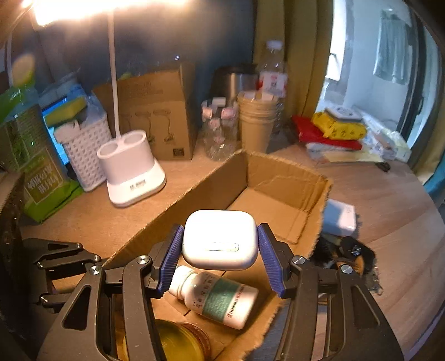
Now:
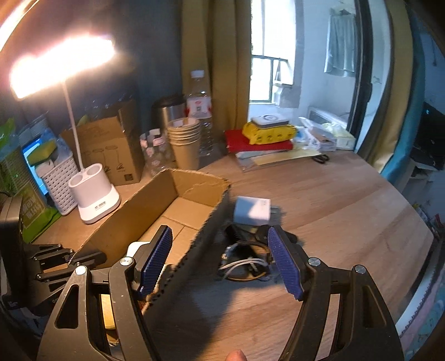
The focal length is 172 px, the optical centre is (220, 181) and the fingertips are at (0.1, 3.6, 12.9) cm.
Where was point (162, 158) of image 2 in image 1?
[227, 135]
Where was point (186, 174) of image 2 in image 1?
[269, 161]
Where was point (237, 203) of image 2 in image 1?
[326, 207]
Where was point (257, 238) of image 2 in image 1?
[341, 251]
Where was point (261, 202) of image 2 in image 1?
[347, 209]
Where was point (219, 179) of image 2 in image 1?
[315, 175]
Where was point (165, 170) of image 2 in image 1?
[241, 151]
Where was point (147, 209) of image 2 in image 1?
[211, 201]
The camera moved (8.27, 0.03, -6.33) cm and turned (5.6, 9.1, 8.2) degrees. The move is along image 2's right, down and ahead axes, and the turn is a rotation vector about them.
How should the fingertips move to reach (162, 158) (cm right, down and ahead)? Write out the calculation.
Match in image 1: (227, 135)
Lens distortion: too large to triangulate
Estimated depth ≈ 35.2 cm
Right of the camera ≈ -12.4 cm
Down from the camera ≈ -5.0 cm
Offset = (right, down, depth) - fingertips = (-12.4, -5.0, 35.2) - (0.1, 3.6, 12.9) = (-12.5, -8.6, 22.3) cm
Between the fingers? no
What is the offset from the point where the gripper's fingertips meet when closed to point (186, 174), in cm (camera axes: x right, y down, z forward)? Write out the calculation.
Match in image 1: (269, 161)
Lens distortion: small
Corrected for the turn = (269, 161) rotated by (-5.6, -9.1, -8.2) degrees = (238, 174)
Shift in x = 238 - 186 = 52 px
Pixels from centre = 238 - 220 = 18 px
Depth = (focal length × move right - pixels from centre × move ahead) / shift = (172 × 8.27 - 18 × (-6.33)) / 52 = (1422.44 - (-113.94)) / 52 = 1536.38 / 52 = 29.5 cm
Right of the camera = (x - centre x) × depth / focal length = (186 - 220) × 29.5 / 172 = -5.8 cm
Down from the camera = (y - centre y) × depth / focal length = (174 - 181) × 29.5 / 172 = -1.2 cm
Offset = (right, down, depth) - fingertips = (-5.8, -1.2, 29.5) - (0.1, 3.6, 12.9) = (-5.9, -4.8, 16.6) cm
Between the fingers? no
